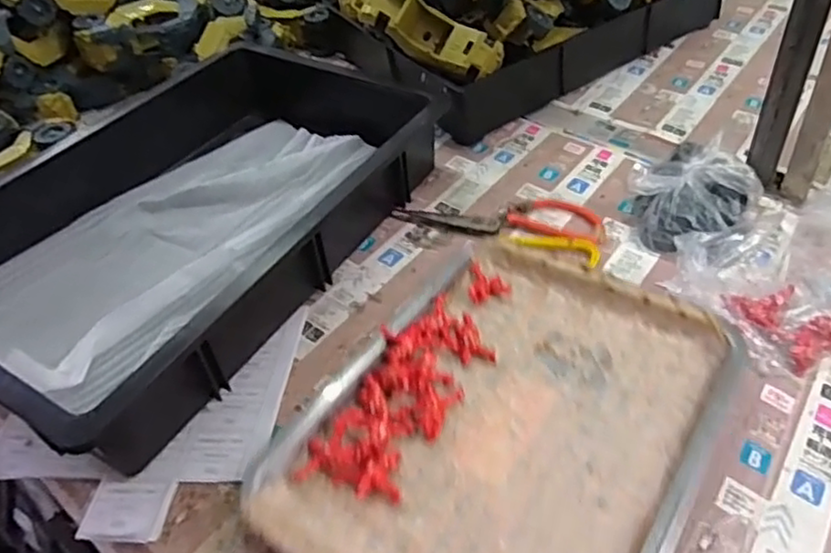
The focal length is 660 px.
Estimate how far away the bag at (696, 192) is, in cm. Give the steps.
Edge pixels: (640, 242), (748, 164)
Real span ~ 12.6 cm
Span in the image = sqrt((748 - 640)**2 + (242 - 164)**2) = 133 px
Depth = focal length * real span / span in the image = 660 * 12.6 / 133 = 62.5 cm
